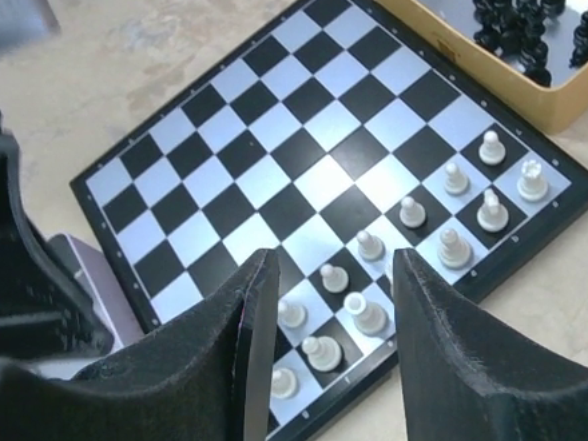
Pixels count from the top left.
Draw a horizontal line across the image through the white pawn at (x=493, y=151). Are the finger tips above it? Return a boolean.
false
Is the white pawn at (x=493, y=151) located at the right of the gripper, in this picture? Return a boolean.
true
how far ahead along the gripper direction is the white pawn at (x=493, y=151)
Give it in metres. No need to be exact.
0.17 meters
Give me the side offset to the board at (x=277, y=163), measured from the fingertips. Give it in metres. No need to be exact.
0.04 meters to the left
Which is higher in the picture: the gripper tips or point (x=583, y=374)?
the gripper tips
